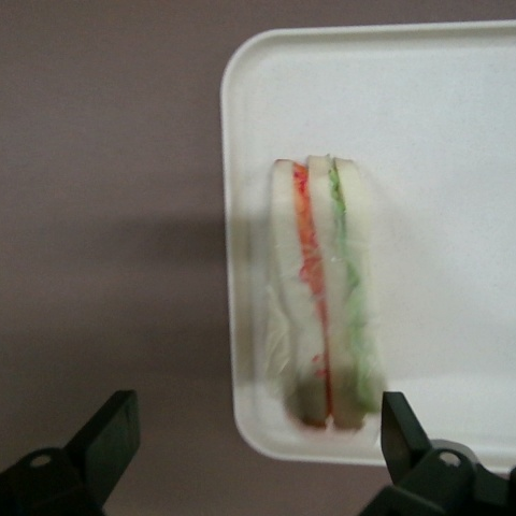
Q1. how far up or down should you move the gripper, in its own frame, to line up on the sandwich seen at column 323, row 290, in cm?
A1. up 3.1 centimetres

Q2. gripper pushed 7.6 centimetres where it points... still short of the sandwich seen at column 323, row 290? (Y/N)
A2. N

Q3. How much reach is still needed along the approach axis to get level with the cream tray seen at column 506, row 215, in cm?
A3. 8.8 centimetres

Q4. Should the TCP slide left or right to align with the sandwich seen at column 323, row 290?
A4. right

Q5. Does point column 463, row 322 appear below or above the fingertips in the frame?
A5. above

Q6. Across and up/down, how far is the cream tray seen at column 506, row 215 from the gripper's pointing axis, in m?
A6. right 0.136 metres, up 0.066 metres

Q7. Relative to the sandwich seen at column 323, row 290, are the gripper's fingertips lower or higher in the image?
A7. lower

